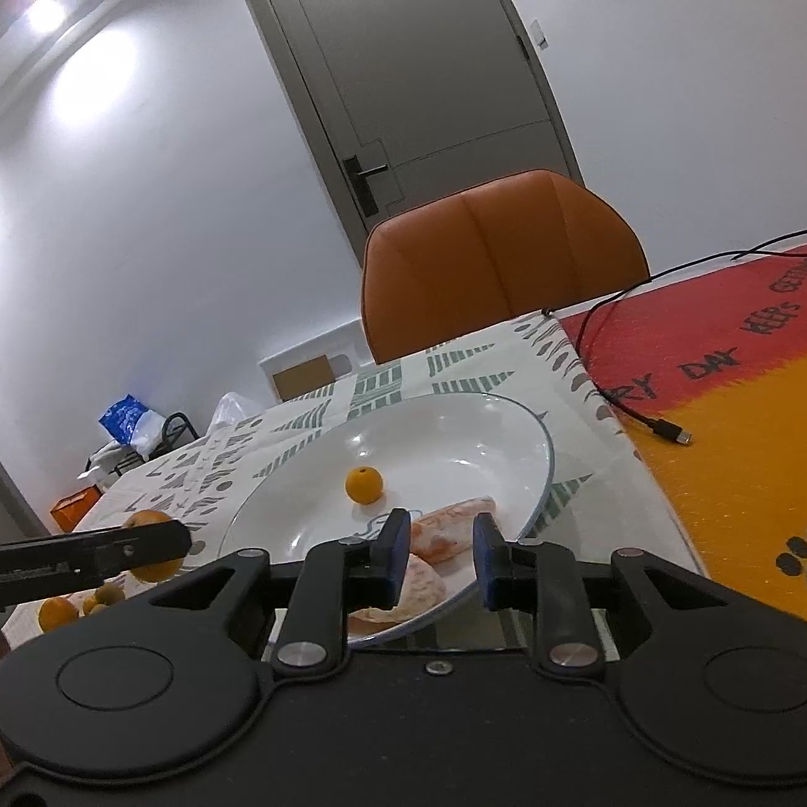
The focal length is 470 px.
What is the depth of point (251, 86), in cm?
131.2
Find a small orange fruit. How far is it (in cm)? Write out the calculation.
Pixel: (365, 486)
Endpoints: (344, 485), (383, 485)
Size in pixels = 383 - 344 = 39 px
Real size ~ 2.5 cm
Distance = focal length * real size / size in pixels = 470 * 2.5 / 39 = 30.1 cm
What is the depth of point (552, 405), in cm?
32.6
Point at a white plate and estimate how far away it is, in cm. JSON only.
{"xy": [455, 446], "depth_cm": 30.9}
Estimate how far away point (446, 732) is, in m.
0.043
